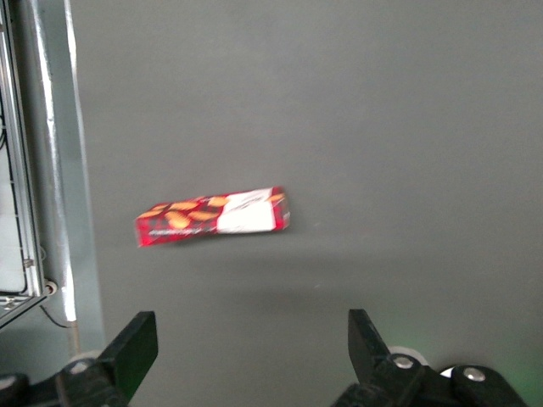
Question: Distance from camera: which is greater, the long red cookie box at pixel (214, 218) or the spot at pixel (265, 289)?
Answer: the spot at pixel (265, 289)

Question: need distance the spot at pixel (395, 387) to the long red cookie box at pixel (214, 218)
A rough figure will do.
Answer: 399 mm

Question: does the spot at pixel (136, 360) exceed 62 mm in distance from the camera
True or false?
Answer: true

Question: What is the distance between the camera and the spot at pixel (239, 370)? A rough figure will do.
Answer: 631 mm

Question: Of the two, the spot at pixel (174, 177) and the spot at pixel (481, 375), which one is farther back?
Answer: the spot at pixel (174, 177)

Question: Can you tell how far the spot at pixel (395, 387) is from the camera? A rough figure will do.
Answer: 91 mm

